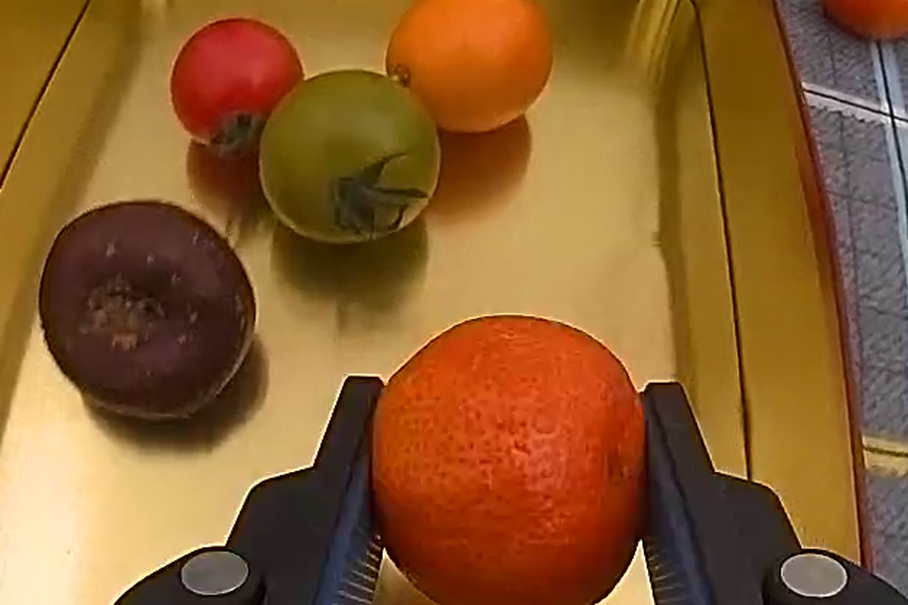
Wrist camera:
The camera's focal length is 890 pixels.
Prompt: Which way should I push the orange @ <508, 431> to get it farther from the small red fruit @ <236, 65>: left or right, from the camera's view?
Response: right

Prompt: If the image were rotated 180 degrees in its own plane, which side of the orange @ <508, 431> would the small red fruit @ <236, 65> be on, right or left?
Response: right

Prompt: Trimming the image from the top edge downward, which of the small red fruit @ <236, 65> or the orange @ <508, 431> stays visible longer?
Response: the orange

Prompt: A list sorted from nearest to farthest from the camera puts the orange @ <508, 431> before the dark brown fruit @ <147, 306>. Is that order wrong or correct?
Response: correct

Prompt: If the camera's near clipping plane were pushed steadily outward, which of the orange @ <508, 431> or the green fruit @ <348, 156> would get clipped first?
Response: the orange

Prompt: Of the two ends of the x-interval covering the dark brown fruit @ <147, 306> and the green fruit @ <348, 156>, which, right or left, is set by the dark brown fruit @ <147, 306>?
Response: left

